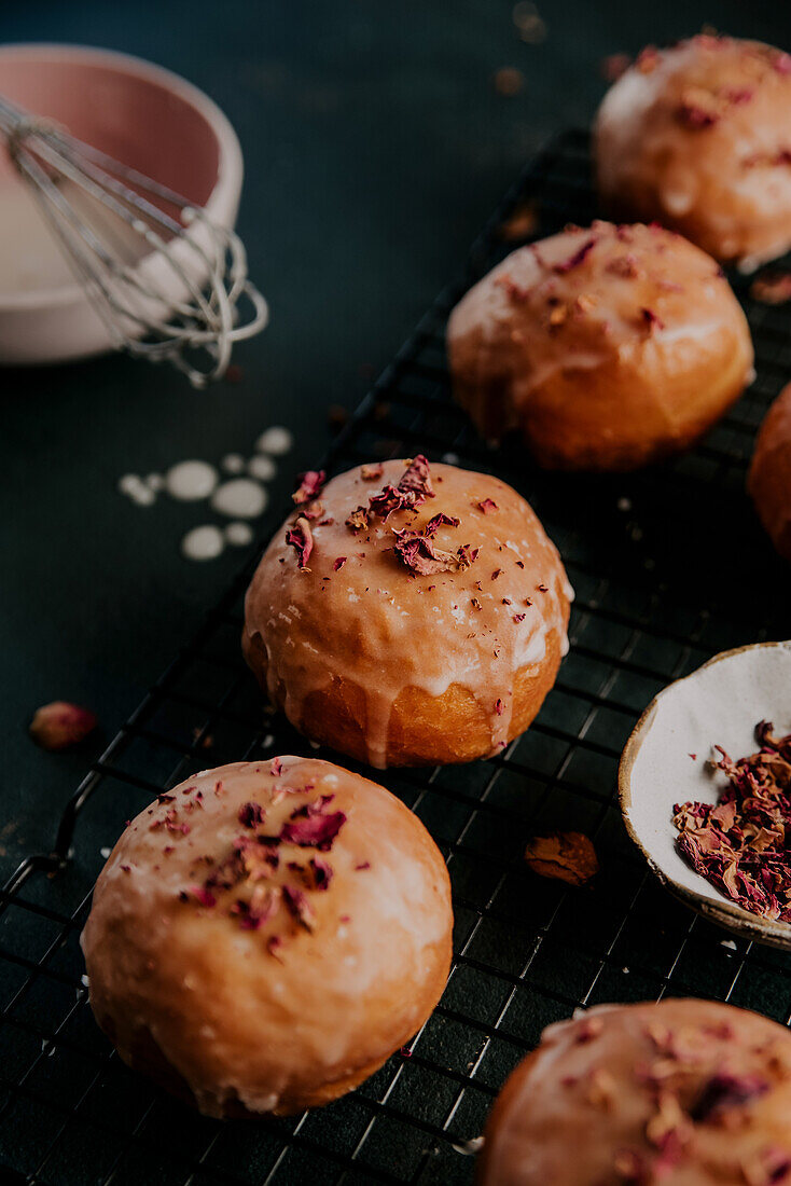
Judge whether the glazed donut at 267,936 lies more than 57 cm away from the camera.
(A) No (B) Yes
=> (A)
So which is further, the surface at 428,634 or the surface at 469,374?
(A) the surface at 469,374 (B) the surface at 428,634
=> (A)
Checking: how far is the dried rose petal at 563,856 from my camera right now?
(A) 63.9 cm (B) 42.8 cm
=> (B)
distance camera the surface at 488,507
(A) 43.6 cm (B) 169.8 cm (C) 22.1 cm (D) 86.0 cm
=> (A)
